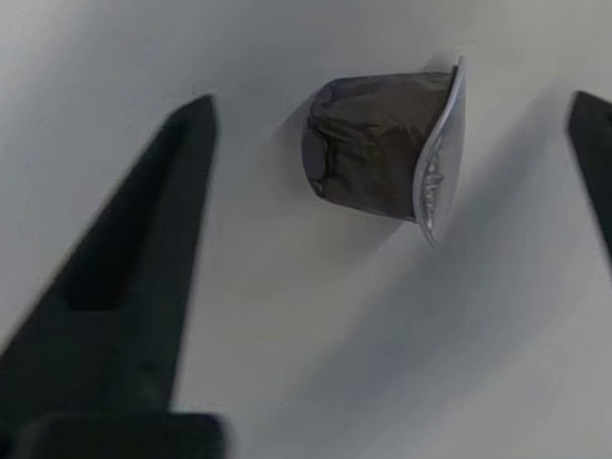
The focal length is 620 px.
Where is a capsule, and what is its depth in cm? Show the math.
Location: (387, 148)
Edges: (303, 129), (462, 155)
Span in pixels = √((462 − 303)² + (155 − 129)²) = 161 px
True span ≈ 3.0 cm
Distance from the camera = focal length × true span ÷ span in pixels = 620 × 3.0 ÷ 161 = 11.6 cm
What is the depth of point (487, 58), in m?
0.129
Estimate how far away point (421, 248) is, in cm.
14.7
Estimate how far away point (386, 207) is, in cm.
11.1
